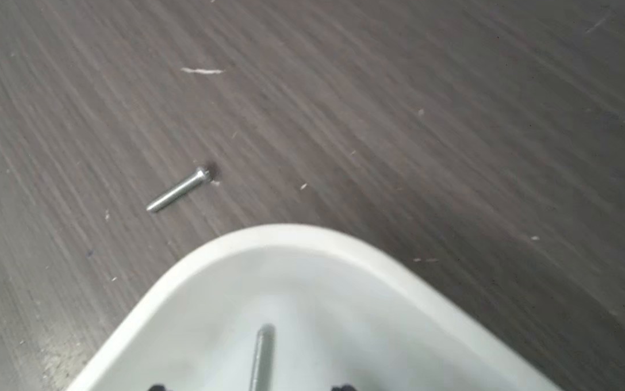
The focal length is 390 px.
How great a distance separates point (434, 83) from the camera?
0.191 meters

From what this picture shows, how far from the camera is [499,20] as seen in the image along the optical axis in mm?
200

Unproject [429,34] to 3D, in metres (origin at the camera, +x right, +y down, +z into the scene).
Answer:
(0.056, -0.075, 0.199)

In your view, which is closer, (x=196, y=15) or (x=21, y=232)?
(x=21, y=232)

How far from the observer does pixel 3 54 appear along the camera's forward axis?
0.210 metres

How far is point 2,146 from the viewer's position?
19.2cm

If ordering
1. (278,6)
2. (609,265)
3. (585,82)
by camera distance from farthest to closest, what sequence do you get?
(278,6)
(585,82)
(609,265)

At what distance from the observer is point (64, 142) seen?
0.190 meters

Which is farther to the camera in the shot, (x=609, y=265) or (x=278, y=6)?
(x=278, y=6)

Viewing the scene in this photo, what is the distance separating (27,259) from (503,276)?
0.703 ft

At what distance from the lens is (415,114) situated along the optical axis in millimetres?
187

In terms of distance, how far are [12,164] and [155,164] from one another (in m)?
0.083

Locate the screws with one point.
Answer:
(257,374)

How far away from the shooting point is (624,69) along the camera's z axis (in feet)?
0.622

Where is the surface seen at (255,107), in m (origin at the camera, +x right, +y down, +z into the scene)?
(-0.030, -0.042, 0.192)

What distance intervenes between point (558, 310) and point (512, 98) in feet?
0.280

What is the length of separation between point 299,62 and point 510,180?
4.27 inches

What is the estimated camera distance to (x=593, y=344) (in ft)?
0.518
